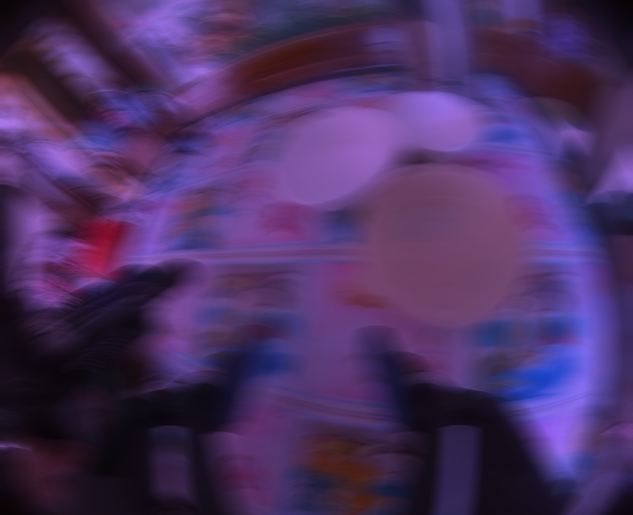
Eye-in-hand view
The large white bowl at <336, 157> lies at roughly 28.8 centimetres from the camera.
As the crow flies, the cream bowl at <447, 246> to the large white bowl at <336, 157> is 17.5 centimetres.
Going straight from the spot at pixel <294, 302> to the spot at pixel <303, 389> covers 8.5 centimetres.
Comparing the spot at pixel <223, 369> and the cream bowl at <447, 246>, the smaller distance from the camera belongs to the spot at pixel <223, 369>.
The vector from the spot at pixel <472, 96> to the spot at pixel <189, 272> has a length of 41.8 centimetres.
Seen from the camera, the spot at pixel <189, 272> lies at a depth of 15.4 centimetres.
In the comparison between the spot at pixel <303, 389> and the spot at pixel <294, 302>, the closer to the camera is the spot at pixel <303, 389>.
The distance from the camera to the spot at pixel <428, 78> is 23.1 centimetres.
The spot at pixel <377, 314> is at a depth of 20.6 centimetres.
